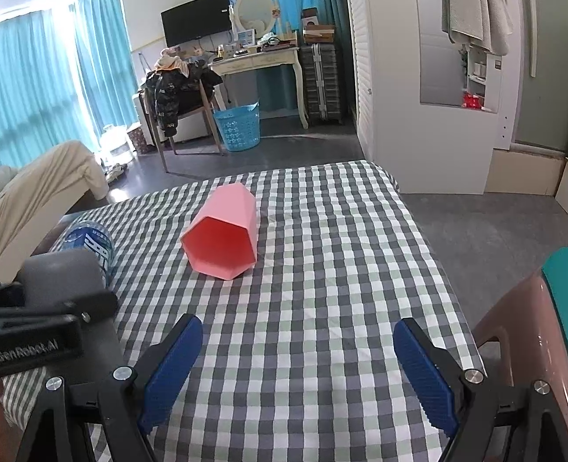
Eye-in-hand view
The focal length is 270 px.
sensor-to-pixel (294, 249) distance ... 27.3 centimetres
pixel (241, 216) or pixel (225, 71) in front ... Pixel (241, 216)
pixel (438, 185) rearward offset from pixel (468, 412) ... 111.4 centimetres
